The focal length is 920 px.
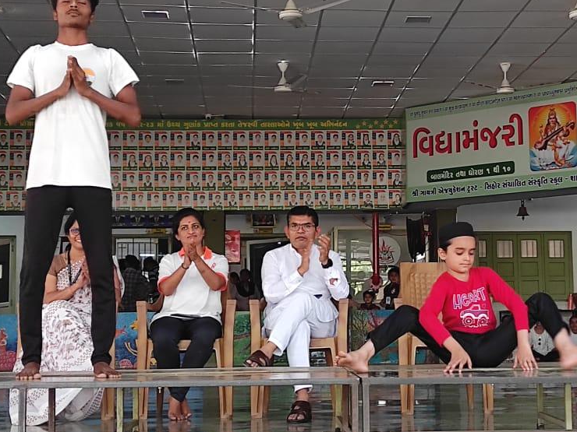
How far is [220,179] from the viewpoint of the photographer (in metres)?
11.6

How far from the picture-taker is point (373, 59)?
917 centimetres

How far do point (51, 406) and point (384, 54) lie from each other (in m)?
5.96

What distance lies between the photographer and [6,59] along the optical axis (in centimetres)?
913

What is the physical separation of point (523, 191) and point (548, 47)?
78.4 inches

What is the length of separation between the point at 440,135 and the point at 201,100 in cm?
287

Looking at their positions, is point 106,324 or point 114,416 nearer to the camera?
point 106,324

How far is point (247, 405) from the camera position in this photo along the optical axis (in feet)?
19.9

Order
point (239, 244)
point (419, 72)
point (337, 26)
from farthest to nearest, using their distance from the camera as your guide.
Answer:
point (239, 244) > point (419, 72) > point (337, 26)

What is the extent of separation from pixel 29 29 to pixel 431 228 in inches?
238

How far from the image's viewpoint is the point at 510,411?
5.43 m

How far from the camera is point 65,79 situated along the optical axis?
11.0ft

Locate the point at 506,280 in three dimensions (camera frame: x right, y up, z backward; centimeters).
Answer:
(326, -97, -1363)

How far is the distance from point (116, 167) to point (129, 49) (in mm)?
2948

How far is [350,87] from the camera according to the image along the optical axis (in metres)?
10.2

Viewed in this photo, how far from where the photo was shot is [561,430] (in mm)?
3789

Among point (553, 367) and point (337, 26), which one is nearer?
point (553, 367)

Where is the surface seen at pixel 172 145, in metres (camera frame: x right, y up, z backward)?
(-1.45, 0.89, -11.66)

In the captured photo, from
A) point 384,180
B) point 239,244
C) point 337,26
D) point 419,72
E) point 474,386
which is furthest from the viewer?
point 239,244

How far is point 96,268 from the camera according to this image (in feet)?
11.4

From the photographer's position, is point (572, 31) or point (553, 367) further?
point (572, 31)

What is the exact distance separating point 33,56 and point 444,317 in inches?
82.2

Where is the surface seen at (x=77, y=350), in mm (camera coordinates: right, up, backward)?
(-1074, -689, -4774)
